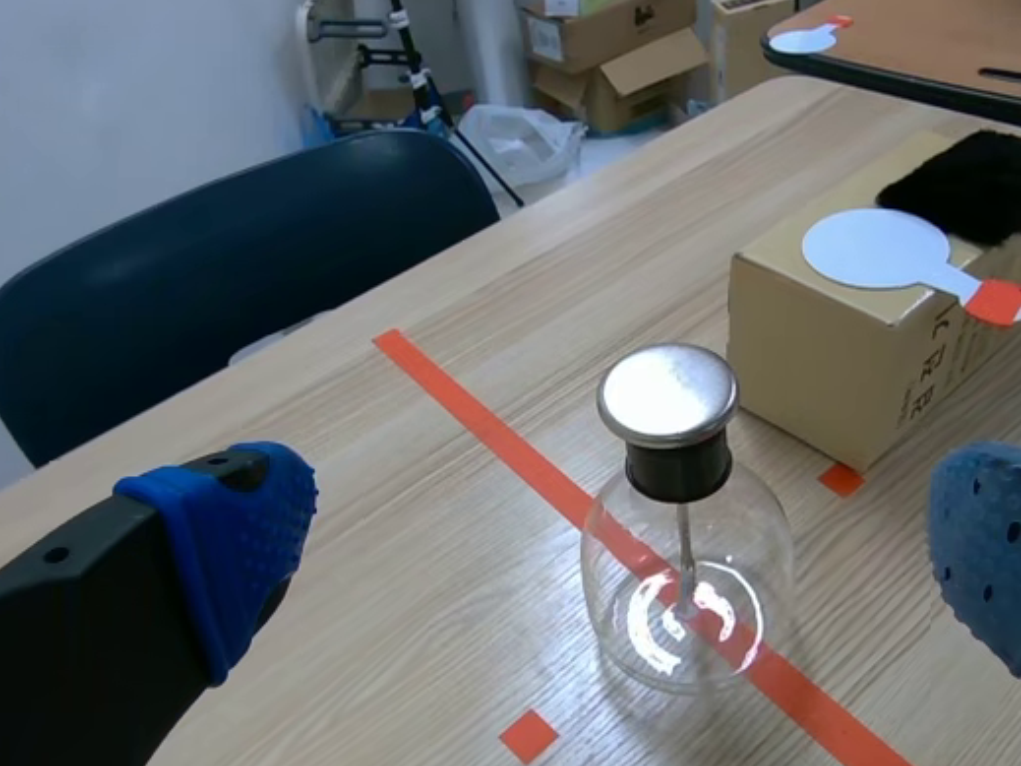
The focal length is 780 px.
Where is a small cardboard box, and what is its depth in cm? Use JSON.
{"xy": [573, 46], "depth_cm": 207.1}
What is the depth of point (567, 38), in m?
2.057
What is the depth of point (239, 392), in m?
0.550
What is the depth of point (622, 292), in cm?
56.2
